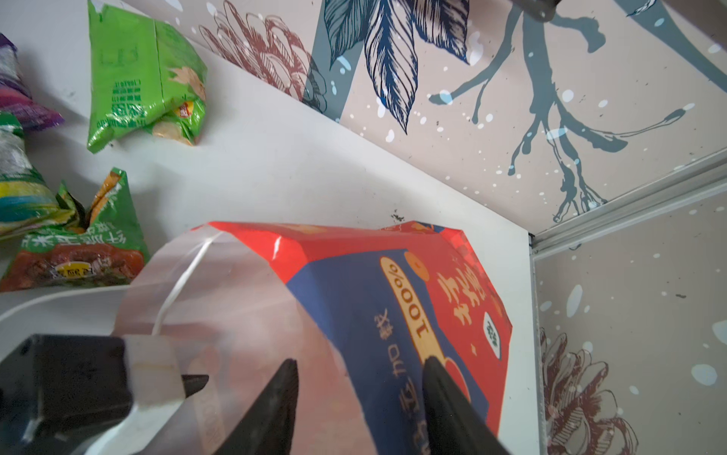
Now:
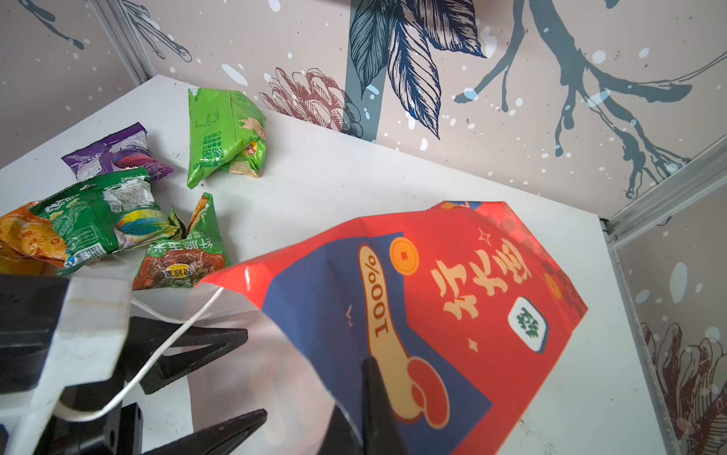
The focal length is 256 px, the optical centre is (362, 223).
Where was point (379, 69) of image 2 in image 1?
[355, 42]
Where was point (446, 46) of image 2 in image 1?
[433, 39]
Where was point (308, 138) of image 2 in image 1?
[261, 102]
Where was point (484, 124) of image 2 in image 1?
[452, 130]
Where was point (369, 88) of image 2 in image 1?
[341, 60]
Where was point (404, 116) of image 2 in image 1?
[375, 101]
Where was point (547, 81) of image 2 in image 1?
[518, 105]
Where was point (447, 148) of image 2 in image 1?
[412, 145]
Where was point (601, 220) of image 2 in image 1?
[529, 234]
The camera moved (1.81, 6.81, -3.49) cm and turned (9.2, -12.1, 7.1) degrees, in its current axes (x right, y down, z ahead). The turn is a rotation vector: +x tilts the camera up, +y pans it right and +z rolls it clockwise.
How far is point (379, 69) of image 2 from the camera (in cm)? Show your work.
In image 1: (355, 42)
Lens distortion: small, but non-square pixels can throw off triangulation
Estimated depth: about 51.0 cm
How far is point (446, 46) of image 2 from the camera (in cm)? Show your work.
In image 1: (433, 39)
Lens distortion: small, but non-square pixels can throw off triangulation
Estimated depth: about 44.8 cm
